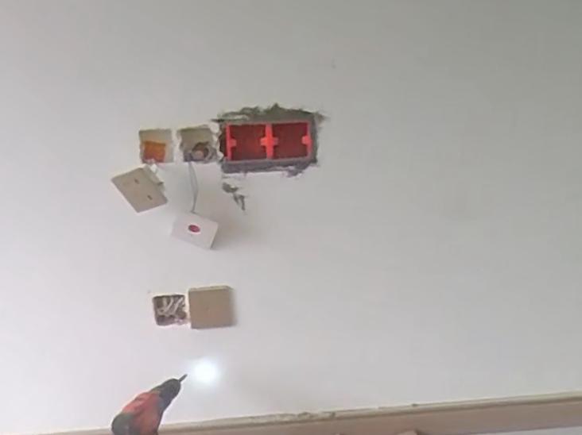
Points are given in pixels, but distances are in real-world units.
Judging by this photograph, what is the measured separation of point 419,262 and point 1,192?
929 millimetres

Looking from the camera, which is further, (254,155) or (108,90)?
(254,155)

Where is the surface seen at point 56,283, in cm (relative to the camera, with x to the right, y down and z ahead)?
(-52.1, 14.7, 119.9)

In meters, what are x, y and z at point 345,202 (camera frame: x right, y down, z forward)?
(0.117, -0.032, 1.160)

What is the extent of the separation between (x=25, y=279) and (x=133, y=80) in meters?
0.516

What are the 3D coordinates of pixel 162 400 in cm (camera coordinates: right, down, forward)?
(-24.6, 35.1, 103.4)

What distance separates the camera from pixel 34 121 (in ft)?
3.501

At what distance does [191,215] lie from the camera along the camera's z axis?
111.7 cm

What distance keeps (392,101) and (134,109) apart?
20.27 inches

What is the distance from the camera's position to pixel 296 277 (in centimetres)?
118.9

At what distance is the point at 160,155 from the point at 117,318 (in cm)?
37.5

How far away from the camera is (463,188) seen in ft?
3.661

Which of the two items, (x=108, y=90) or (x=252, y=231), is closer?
(x=108, y=90)

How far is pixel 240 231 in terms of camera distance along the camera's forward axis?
1.175 meters

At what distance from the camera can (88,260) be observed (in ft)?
3.913

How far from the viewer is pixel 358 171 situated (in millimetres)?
1211

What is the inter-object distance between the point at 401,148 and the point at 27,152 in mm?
771

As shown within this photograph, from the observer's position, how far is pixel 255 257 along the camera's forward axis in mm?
1176

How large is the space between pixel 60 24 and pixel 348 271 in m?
0.779

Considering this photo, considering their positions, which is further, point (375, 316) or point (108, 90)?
point (375, 316)

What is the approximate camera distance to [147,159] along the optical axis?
1180 millimetres
